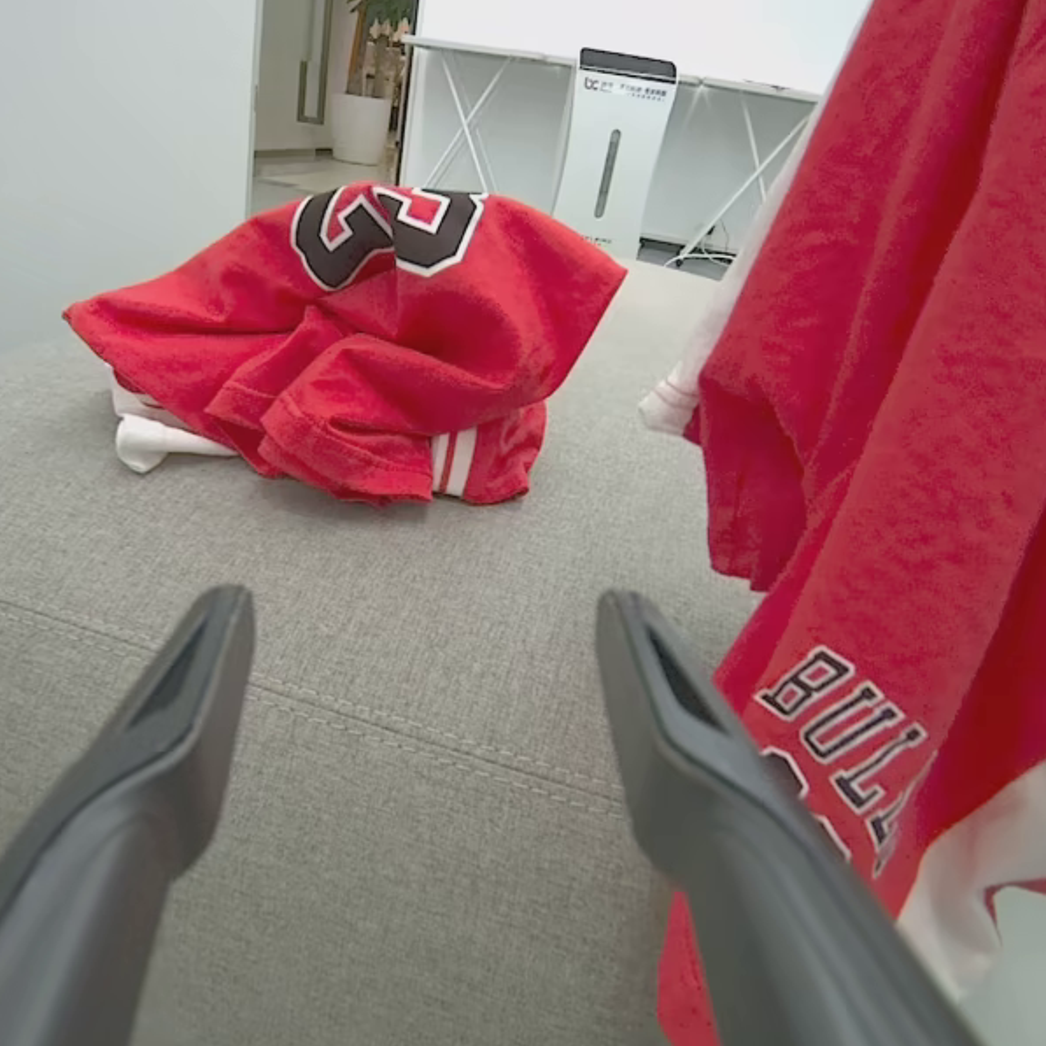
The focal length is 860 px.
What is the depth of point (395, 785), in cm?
27.6
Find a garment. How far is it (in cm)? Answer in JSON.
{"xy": [354, 346], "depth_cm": 33.7}
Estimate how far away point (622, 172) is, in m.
2.830
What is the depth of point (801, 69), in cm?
282.5
